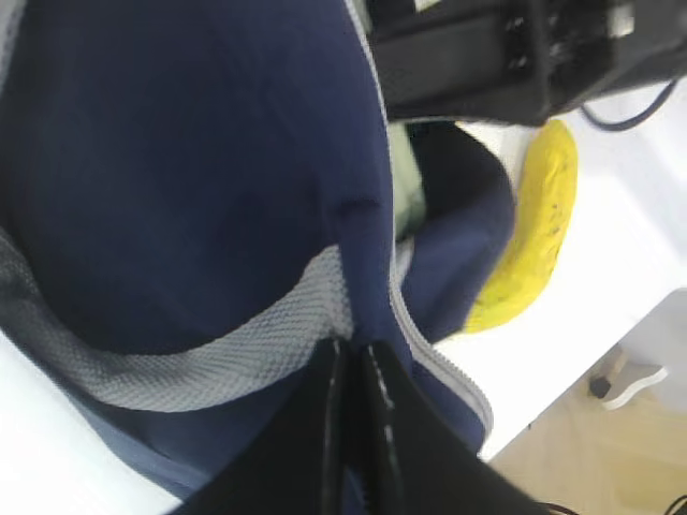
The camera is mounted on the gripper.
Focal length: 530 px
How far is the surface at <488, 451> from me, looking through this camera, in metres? 0.354
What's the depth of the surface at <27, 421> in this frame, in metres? 0.250
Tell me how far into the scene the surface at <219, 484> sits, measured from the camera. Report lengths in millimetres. 67
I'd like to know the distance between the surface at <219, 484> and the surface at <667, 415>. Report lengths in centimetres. 182.7
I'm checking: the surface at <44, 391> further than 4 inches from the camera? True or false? True.
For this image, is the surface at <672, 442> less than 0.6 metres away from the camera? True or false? False.
